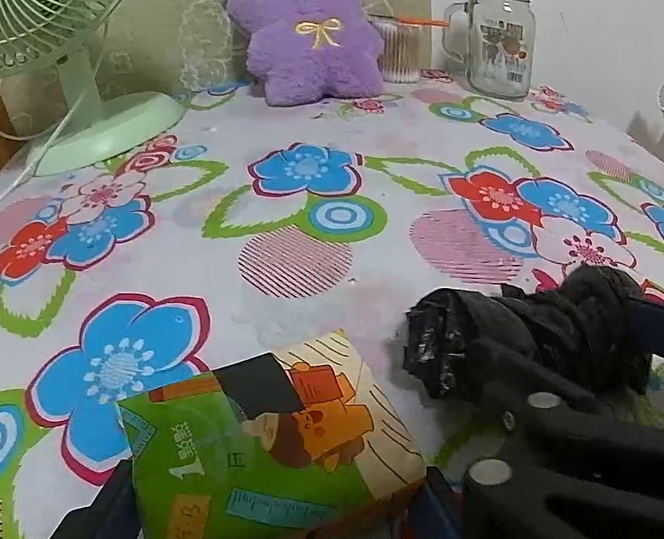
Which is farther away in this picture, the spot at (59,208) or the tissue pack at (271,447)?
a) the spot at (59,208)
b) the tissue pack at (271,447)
a)
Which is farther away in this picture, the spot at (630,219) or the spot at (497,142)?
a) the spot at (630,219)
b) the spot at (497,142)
b)
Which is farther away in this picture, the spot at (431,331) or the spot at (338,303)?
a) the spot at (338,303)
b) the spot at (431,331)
a)
